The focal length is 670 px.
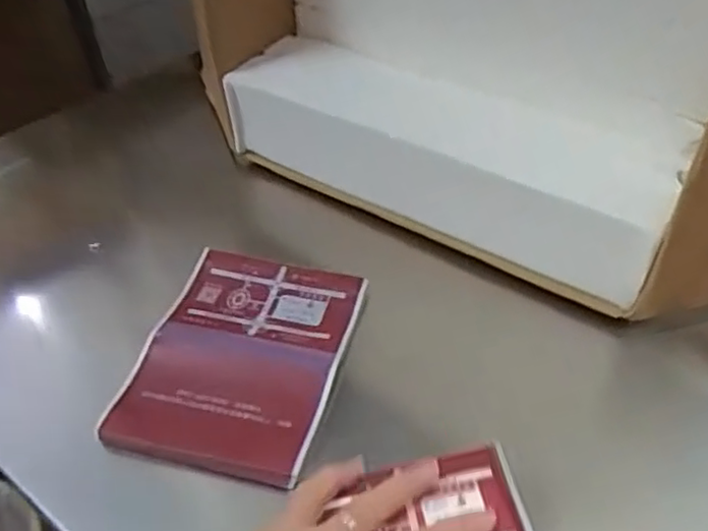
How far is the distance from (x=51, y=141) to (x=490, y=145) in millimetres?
400

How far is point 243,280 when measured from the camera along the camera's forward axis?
48.0cm

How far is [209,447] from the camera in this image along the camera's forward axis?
383 mm

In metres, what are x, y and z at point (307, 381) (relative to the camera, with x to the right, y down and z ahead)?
(-0.029, 0.072, 0.414)

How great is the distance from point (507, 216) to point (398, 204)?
94 millimetres

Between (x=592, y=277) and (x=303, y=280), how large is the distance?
0.663ft

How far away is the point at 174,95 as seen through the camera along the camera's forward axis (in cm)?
71.8

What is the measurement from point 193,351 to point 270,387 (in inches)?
2.22

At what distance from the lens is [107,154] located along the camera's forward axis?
2.119 ft

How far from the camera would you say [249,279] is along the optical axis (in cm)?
48.2

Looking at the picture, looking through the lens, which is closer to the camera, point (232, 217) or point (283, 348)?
point (283, 348)

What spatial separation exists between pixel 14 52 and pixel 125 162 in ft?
0.641

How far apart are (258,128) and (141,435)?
10.76 inches

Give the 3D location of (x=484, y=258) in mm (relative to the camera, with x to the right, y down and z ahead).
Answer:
(98, -5, 494)

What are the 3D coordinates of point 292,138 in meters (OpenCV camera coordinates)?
(-0.050, -0.104, 0.548)

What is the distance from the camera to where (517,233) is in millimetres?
465

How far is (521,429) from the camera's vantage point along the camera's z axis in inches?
22.78

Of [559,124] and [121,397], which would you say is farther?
[559,124]

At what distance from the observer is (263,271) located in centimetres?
48.8

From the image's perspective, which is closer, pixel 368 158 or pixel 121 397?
pixel 121 397

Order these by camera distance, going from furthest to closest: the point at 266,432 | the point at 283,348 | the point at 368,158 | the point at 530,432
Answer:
the point at 530,432
the point at 368,158
the point at 283,348
the point at 266,432

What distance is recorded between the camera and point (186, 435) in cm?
39.1

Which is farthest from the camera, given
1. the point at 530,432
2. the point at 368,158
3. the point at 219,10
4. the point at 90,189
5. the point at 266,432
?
the point at 219,10
